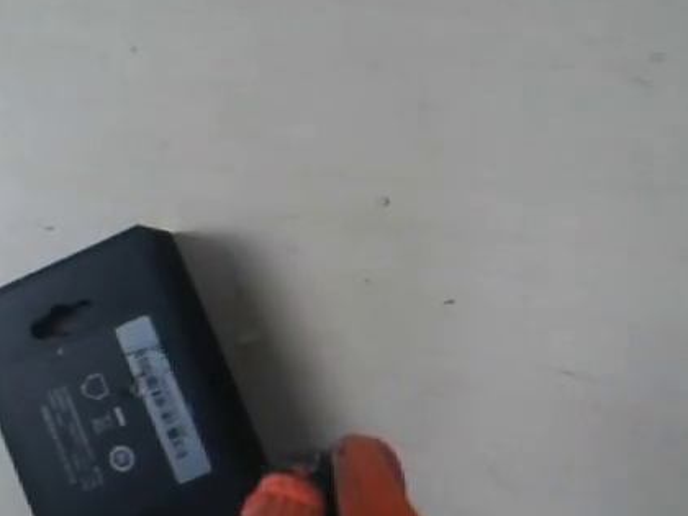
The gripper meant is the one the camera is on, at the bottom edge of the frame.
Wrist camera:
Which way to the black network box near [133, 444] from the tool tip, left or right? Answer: Left
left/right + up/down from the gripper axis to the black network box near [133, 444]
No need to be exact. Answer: 5 centimeters to the left / 3 centimeters down
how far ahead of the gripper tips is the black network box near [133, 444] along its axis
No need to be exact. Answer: Around 6 centimeters
